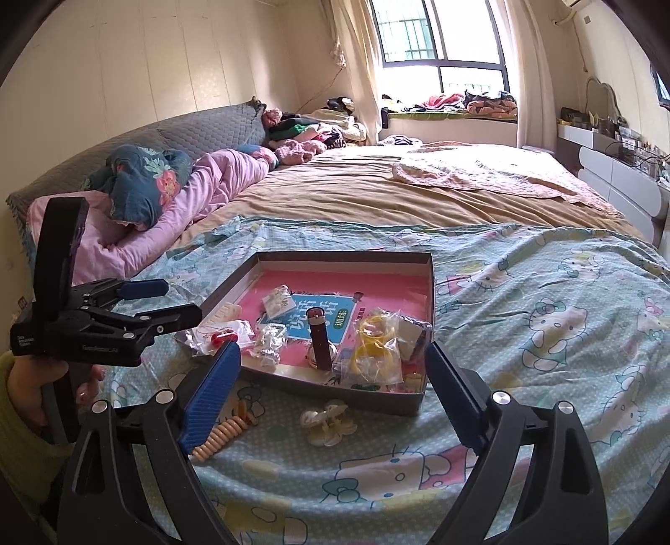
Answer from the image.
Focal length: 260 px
Prompt: What's the range from the camera to the surface at <341, 266> (millimetres)? Answer in JSON.
Response: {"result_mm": 408}

Prompt: Under 100 mm from the camera, the surface at <517, 354>? Answer in JSON.
Response: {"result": false}

Prompt: Find how much deeper the surface at <254, 86> is than the surface at <133, 241> in this image. [millimetres] Answer in JSON.
Response: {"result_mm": 1408}

